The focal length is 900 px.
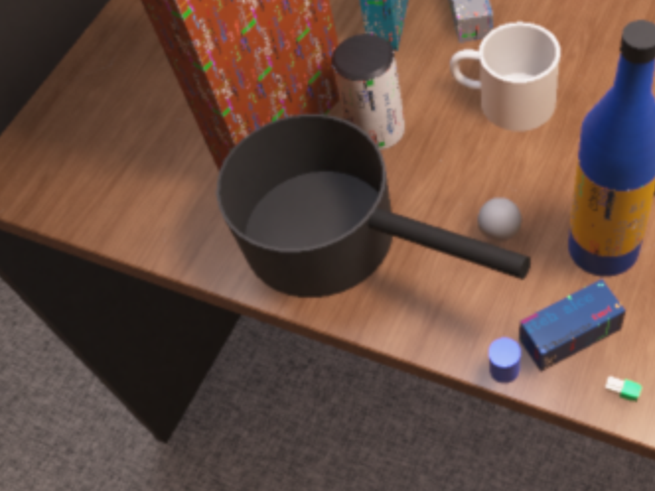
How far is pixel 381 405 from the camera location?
66.69 inches

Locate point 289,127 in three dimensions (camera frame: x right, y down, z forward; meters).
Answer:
(-0.037, -0.124, 0.968)

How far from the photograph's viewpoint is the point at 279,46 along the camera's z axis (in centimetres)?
94.9

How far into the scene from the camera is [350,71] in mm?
943

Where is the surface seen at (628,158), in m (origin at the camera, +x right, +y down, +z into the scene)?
(0.256, -0.075, 0.742)

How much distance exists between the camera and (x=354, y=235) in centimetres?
87.3

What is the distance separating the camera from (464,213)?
971 millimetres

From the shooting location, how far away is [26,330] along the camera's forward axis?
192.4 cm

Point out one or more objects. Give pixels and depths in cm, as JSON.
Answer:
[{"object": "bottle", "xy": [618, 160], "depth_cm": 74.5}, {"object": "box", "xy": [571, 324], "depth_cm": 83.2}, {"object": "can", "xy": [369, 87], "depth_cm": 94.9}]

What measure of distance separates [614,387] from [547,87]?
0.35 metres

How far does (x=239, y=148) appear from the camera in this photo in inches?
37.47

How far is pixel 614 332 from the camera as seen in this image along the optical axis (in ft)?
2.82
